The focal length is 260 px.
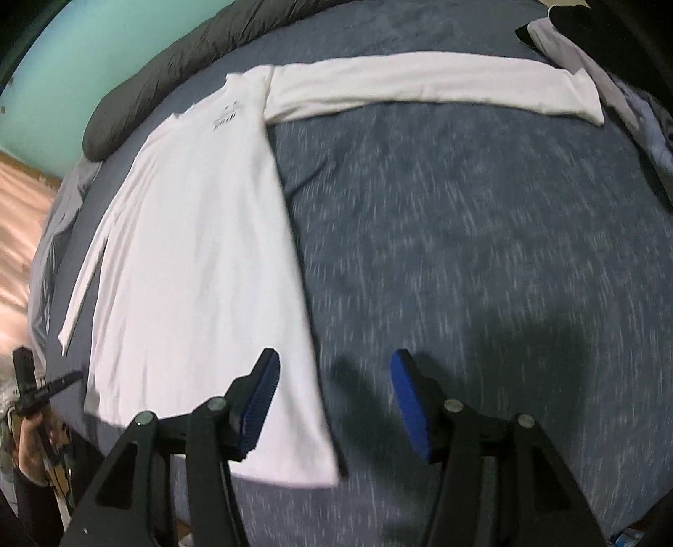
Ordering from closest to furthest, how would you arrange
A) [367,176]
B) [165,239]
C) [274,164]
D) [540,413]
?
[540,413], [367,176], [274,164], [165,239]

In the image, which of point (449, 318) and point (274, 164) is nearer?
point (449, 318)

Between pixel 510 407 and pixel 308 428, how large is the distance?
127mm

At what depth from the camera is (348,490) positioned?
0.130 m

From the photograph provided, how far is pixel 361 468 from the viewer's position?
0.436ft

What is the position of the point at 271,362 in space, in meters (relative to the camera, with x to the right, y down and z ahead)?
(-0.030, 0.033, 0.114)

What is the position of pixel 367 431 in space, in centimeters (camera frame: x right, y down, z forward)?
(1.9, 8.6, 14.1)

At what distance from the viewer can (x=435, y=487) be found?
4.41 inches

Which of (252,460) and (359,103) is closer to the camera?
(252,460)

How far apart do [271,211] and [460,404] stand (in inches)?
8.08

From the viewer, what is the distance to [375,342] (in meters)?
0.157

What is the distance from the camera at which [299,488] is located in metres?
0.140

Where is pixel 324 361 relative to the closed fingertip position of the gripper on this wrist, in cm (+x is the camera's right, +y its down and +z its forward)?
(-0.9, 1.0, 3.7)

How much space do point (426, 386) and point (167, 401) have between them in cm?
25.3

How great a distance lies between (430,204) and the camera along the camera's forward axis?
17.0 centimetres

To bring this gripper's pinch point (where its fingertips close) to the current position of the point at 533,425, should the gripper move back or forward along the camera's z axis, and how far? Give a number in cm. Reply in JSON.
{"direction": "back", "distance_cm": 6.9}

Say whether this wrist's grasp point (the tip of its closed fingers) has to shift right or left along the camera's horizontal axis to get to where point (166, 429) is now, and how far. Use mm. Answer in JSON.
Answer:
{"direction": "left", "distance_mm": 61}

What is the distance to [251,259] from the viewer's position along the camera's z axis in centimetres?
21.2

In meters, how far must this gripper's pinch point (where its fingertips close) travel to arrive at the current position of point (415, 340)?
0.049

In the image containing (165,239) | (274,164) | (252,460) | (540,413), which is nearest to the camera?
(540,413)

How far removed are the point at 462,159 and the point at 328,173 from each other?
0.118 meters

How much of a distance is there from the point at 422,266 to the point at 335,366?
8.5 cm

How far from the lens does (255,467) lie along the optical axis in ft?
0.512

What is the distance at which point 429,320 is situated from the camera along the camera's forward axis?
0.146 metres

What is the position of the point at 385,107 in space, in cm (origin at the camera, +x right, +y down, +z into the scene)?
(5.1, -19.3, 22.0)

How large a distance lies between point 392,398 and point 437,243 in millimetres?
101

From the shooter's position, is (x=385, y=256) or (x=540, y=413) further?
(x=385, y=256)
